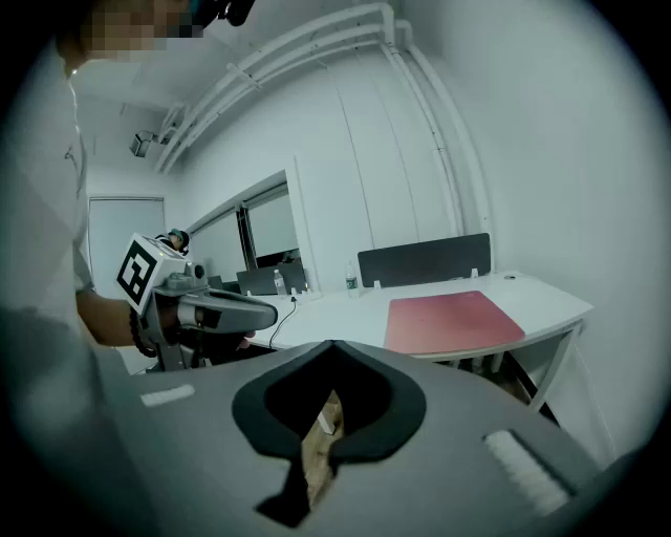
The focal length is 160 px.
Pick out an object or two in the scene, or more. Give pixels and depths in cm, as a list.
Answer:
- mat [454, 320]: 46.6 cm

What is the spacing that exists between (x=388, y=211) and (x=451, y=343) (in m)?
0.84

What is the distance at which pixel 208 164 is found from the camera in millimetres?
1494

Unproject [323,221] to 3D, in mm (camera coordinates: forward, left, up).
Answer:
(1130, 89, 315)

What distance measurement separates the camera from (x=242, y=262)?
1.69 m

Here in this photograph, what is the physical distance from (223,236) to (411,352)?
7.224 feet

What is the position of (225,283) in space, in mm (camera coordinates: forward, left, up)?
(1809, 1421, -244)

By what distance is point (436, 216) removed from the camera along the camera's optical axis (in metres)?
0.88

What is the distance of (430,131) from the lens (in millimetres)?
719

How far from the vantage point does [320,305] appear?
0.91m

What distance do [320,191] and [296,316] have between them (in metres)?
0.87

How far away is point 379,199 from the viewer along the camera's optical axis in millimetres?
980

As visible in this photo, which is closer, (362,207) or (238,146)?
(362,207)

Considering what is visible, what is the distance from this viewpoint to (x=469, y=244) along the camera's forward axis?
73.1cm

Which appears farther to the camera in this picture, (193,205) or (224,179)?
(193,205)

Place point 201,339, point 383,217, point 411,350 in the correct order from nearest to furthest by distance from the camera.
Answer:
point 201,339 < point 411,350 < point 383,217

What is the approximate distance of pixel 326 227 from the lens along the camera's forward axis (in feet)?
3.71

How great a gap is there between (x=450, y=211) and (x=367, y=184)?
1.794ft
